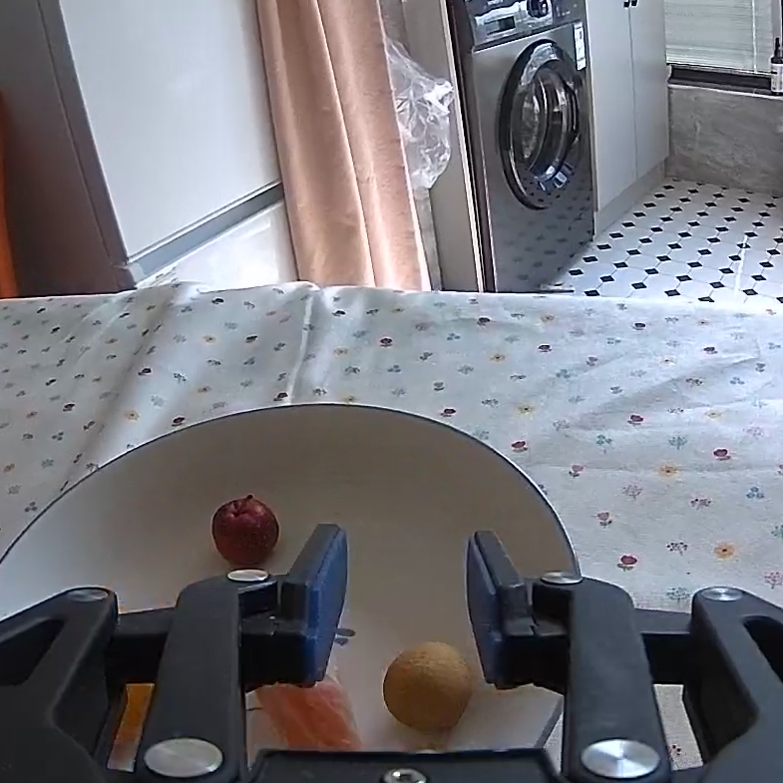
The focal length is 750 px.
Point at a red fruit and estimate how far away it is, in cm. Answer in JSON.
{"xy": [245, 528], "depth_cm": 27.6}
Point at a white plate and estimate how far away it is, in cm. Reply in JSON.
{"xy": [407, 483], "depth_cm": 28.4}
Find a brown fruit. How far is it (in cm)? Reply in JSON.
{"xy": [429, 685], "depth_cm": 20.4}
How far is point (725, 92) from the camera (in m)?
2.389
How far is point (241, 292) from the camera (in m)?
0.497
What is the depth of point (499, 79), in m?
1.643
